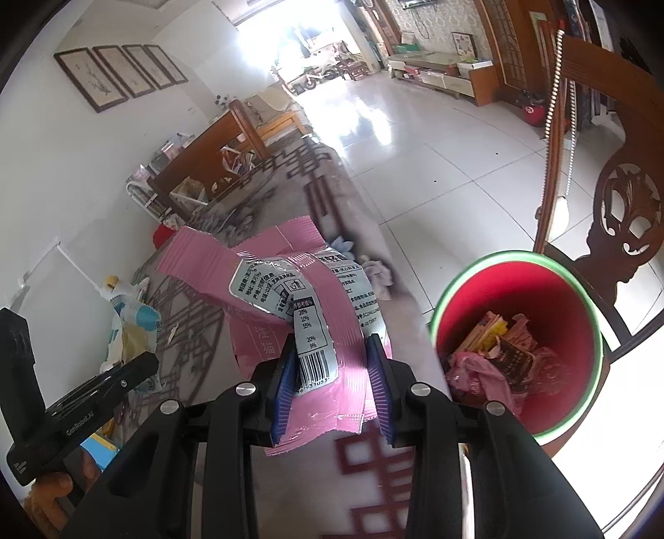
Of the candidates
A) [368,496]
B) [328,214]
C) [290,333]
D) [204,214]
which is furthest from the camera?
[204,214]

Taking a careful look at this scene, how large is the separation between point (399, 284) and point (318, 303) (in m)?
0.183

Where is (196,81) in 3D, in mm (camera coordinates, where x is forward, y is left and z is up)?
(2185, 1753, 2561)

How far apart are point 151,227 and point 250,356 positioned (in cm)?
129.4

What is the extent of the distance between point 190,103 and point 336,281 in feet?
9.757

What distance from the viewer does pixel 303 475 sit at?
190mm

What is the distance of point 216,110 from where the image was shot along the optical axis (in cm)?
252.9

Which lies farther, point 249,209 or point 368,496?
point 249,209

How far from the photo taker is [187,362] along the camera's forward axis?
0.360 metres

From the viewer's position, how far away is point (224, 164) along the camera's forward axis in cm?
70.1

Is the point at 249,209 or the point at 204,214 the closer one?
the point at 249,209

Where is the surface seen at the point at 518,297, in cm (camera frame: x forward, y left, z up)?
(32.0, -28.9, -2.8)

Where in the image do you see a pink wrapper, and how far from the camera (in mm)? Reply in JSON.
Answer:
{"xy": [290, 290], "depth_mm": 113}

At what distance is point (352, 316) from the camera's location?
0.117 meters

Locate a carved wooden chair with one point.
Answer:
(622,215)

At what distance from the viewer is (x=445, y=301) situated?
294 mm

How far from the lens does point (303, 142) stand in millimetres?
602

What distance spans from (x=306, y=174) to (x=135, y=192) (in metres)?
1.049

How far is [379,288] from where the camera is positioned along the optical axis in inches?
10.61
